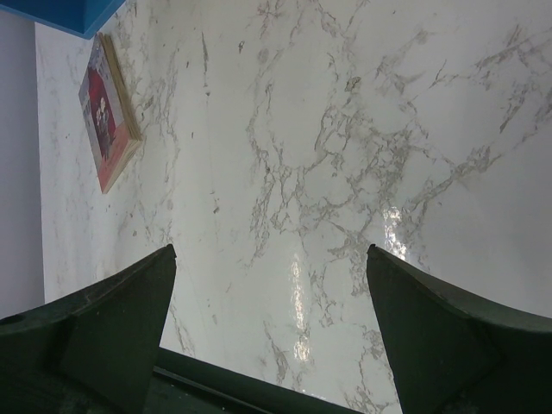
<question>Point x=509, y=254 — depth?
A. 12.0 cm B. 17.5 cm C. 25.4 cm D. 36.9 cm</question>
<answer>B. 17.5 cm</answer>
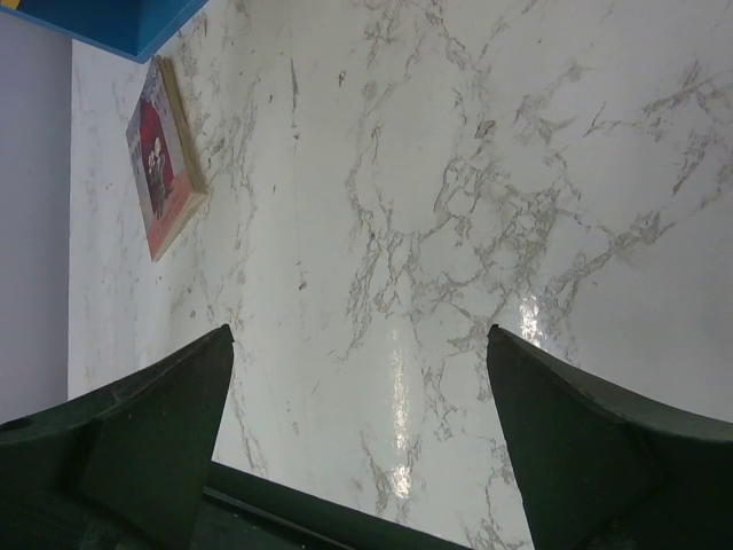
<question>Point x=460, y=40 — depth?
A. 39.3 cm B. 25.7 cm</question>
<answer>B. 25.7 cm</answer>
